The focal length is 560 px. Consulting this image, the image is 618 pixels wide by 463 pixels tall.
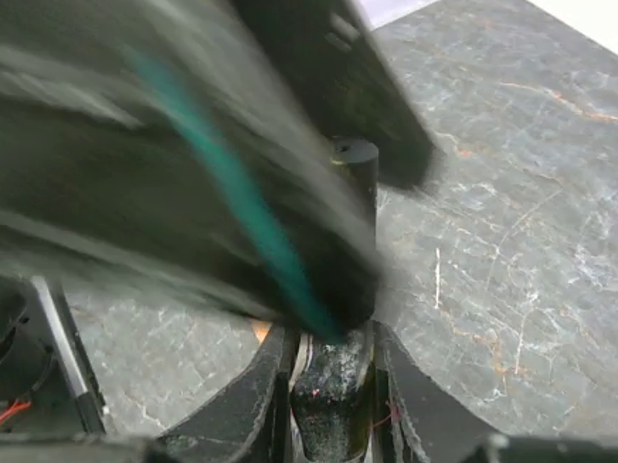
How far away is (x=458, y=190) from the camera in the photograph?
0.578m

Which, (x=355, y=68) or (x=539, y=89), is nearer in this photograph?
(x=355, y=68)

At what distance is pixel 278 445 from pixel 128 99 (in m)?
0.058

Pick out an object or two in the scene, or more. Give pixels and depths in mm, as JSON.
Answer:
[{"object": "small dark bottle", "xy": [330, 408], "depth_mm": 112}]

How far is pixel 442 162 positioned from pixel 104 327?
386 mm

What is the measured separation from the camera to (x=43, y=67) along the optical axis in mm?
67

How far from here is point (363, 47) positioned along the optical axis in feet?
0.436

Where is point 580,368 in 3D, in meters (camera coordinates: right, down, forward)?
(0.227, 0.115, 0.442)

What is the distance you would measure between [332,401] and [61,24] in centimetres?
8.1

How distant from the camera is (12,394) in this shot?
1.555ft

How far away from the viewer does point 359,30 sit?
0.132 m

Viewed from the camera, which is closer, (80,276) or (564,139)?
(80,276)

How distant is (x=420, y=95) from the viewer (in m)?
0.679

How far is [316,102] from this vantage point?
0.459 ft

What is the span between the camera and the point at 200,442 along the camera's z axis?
0.076 metres

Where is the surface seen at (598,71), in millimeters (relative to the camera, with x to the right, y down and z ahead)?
(357, -198, 667)

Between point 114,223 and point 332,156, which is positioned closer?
point 114,223
